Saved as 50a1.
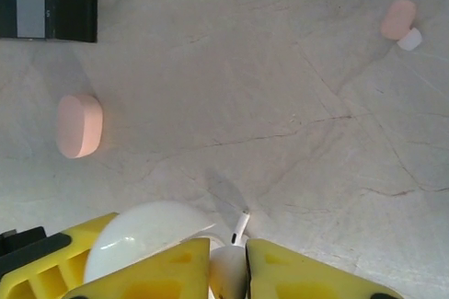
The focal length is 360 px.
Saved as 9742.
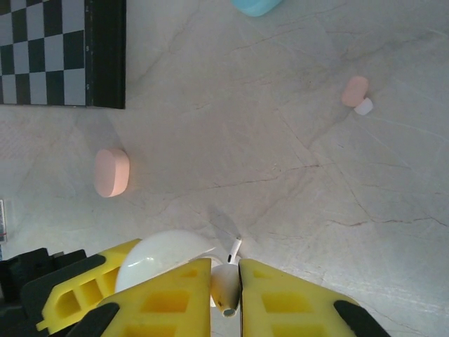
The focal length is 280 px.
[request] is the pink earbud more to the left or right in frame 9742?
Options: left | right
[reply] right
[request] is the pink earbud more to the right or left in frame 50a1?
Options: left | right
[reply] right
